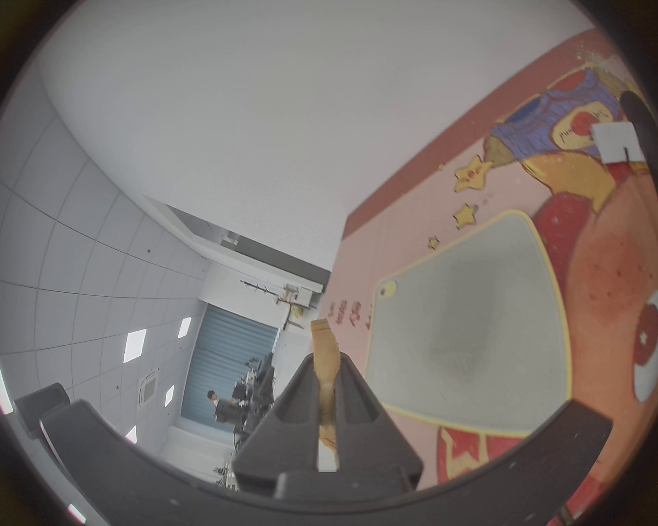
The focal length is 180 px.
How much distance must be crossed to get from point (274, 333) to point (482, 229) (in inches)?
225.20

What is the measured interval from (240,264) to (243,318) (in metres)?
2.811

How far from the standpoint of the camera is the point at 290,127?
1.229ft

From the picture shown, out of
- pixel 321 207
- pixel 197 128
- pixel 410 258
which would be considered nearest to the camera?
pixel 410 258

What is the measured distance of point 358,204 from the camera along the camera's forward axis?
599 mm

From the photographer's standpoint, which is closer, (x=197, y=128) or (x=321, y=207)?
(x=197, y=128)

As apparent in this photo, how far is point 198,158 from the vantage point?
20.93 inches

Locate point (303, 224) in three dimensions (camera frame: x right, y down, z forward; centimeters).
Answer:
(-12.3, -19.2, 87.0)

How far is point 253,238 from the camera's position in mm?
1319

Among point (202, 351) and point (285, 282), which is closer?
point (285, 282)

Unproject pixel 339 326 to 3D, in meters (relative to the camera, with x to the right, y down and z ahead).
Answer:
(0.025, 0.150, 0.412)

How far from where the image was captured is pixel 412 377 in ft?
0.579

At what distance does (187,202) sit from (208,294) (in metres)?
4.023

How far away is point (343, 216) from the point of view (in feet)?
2.307

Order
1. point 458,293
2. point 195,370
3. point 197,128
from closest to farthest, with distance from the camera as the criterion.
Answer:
1. point 458,293
2. point 197,128
3. point 195,370

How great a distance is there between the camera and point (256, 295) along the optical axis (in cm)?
445.6

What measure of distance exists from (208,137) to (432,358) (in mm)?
769

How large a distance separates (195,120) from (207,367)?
6.336m

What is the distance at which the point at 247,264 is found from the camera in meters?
2.778

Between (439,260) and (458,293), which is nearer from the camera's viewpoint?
(458,293)

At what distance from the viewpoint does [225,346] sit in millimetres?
4679

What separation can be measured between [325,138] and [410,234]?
31.4 cm

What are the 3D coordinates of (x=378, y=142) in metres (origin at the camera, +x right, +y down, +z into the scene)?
(0.116, -0.281, 0.355)
